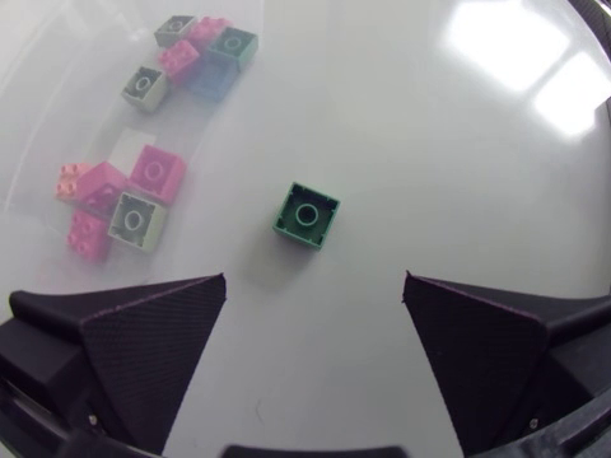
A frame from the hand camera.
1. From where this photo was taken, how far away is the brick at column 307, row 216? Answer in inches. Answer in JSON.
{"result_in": 7.1}
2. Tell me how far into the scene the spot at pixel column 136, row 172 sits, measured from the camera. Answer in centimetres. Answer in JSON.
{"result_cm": 17.0}
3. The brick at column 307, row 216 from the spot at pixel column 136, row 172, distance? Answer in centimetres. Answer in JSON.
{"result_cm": 12.0}
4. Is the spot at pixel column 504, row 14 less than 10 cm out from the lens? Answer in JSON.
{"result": false}
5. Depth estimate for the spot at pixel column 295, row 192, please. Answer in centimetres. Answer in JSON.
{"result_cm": 18.1}
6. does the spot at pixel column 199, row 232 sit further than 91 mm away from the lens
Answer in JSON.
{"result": true}
